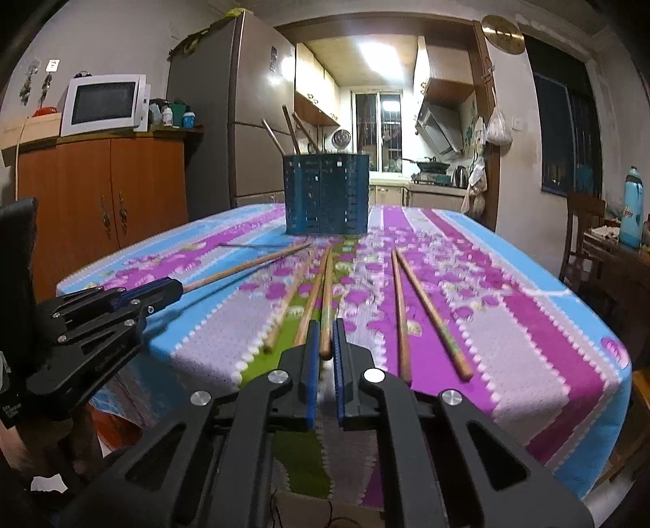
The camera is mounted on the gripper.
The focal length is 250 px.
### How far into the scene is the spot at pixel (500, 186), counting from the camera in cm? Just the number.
121.6

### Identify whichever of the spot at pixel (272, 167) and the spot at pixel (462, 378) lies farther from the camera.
spot at pixel (272, 167)

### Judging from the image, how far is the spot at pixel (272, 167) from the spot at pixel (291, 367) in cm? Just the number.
131.2

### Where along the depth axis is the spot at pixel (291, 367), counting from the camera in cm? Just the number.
8.6

